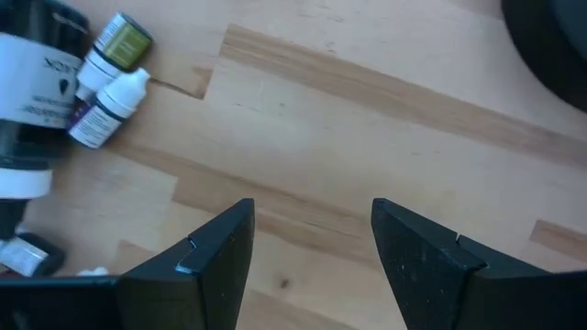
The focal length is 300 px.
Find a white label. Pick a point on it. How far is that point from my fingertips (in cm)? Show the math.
Where the fingertips would meet: pixel (321, 216), depth ≈ 10.9 cm
White label: pixel (39, 68), depth ≈ 13.6 cm
Ahead = object depth − fingertip depth = 13.6 − 10.9 = 2.7 cm
Right of the fingertips ≈ -12.6 cm
Down from the fingertips ≈ -6.3 cm
Total distance = √(ahead² + right² + down²) = √(2.7² + (-12.6)² + (-6.3)²) = 14.3 cm
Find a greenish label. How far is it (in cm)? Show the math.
Pixel: (129, 44)
Opposite edges: (115, 61), (139, 30)
Size in the image = √((139 − 115)² + (61 − 30)²) = 39 px
Real size ≈ 2.0 cm
Distance from the camera = focal length × real size / size in the image = 300 × 2.0 / 39 = 15.4 cm
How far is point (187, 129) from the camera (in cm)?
16.1
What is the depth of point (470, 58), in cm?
15.1
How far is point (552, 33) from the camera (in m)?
0.13
